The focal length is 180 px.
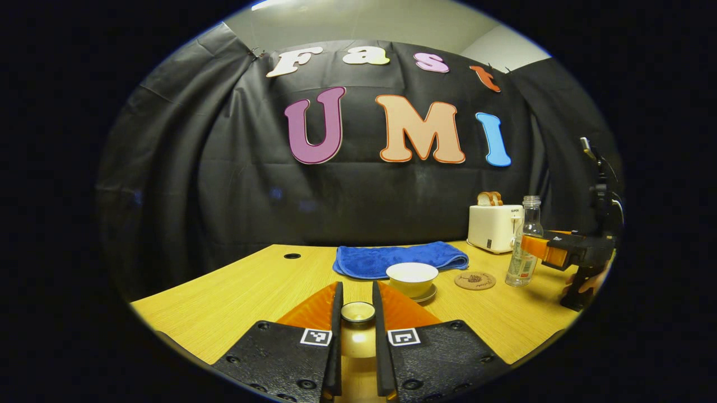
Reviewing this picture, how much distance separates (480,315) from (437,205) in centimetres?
49.9

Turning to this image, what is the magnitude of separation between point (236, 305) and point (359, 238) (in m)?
0.49

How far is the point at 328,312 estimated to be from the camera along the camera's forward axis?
0.315 feet

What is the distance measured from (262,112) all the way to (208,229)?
1.967 ft

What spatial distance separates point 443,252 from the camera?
1.401 ft

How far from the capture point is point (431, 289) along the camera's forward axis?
0.26 m

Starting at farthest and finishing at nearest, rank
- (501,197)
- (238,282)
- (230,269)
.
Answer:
(501,197), (230,269), (238,282)

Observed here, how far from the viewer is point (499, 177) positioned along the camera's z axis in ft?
1.93

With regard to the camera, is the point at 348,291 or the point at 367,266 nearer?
the point at 348,291

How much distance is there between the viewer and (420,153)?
589mm

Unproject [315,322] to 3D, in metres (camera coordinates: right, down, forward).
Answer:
(-0.025, 0.078, 0.083)

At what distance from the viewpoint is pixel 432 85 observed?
0.58 meters

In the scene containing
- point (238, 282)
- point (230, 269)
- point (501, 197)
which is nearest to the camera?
point (238, 282)

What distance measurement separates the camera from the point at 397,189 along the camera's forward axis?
2.024 ft

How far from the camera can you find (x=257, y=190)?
2.040ft

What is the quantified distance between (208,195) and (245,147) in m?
0.27

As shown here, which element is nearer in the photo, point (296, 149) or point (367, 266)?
point (367, 266)

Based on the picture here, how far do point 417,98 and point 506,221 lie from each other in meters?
0.62

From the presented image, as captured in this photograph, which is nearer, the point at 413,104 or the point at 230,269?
the point at 230,269

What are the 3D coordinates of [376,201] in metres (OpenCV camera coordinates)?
(0.063, -0.018, 0.624)

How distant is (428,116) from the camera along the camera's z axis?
580mm

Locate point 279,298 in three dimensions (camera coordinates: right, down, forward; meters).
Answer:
(-0.135, 0.181, 0.248)

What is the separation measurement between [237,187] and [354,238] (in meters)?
0.51
